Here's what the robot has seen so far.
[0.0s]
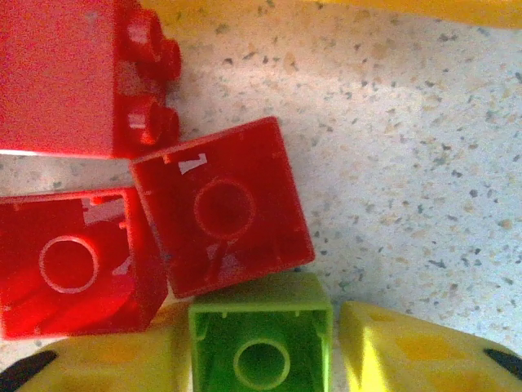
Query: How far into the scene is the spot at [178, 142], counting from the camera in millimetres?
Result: 85
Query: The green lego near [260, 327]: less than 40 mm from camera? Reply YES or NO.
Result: NO.
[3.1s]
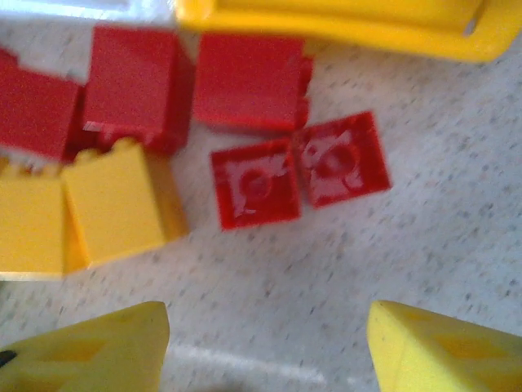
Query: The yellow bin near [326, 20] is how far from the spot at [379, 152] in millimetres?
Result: 52
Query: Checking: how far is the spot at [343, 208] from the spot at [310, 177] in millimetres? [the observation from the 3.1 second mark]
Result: 30
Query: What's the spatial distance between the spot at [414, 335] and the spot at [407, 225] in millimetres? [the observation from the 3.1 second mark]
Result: 85
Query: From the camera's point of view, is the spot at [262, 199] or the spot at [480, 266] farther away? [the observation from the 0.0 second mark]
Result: spot at [480, 266]
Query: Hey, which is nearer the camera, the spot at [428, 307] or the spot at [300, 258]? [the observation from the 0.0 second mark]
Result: spot at [300, 258]
